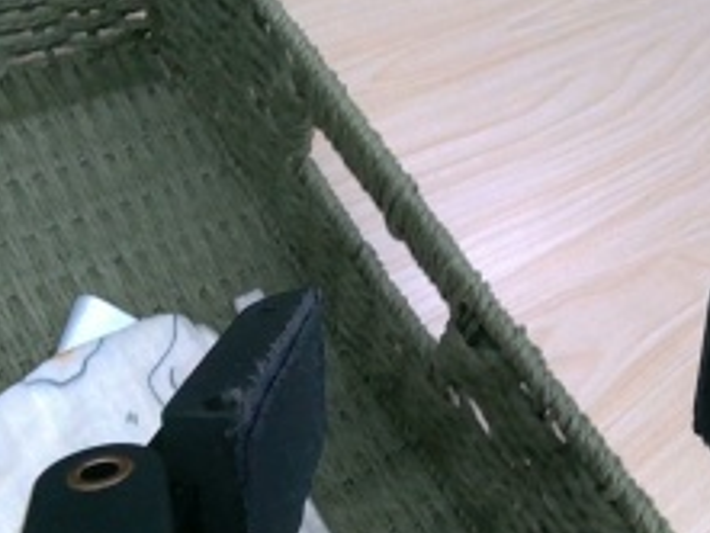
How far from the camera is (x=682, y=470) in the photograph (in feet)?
0.909

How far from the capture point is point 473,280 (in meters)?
0.172

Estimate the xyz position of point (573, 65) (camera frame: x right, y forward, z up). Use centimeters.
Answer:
(13.0, 40.5, 11.9)

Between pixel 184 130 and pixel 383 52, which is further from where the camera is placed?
pixel 383 52

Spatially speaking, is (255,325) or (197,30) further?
(197,30)

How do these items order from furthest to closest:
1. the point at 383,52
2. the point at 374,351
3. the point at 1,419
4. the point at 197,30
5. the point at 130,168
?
the point at 383,52
the point at 130,168
the point at 197,30
the point at 374,351
the point at 1,419

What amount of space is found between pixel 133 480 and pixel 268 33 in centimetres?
17.5

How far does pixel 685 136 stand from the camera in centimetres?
38.7

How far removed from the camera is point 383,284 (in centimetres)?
22.4

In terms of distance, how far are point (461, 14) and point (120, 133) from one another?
0.679 feet

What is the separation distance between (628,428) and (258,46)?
0.210 meters

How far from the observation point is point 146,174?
318mm

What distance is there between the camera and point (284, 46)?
211 millimetres

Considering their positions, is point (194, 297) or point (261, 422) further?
point (194, 297)

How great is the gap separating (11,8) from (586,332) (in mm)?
285

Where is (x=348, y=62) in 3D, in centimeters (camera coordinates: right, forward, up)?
(-0.2, 37.9, 10.8)

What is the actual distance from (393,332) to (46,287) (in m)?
0.142

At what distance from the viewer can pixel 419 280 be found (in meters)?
0.312

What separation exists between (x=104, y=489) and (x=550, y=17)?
42.3 centimetres

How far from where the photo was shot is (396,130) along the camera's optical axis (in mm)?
357

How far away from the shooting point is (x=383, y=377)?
0.260 m

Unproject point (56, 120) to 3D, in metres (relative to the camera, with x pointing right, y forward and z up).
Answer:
(-0.129, 0.329, 0.064)

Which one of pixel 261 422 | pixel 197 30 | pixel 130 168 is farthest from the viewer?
pixel 130 168
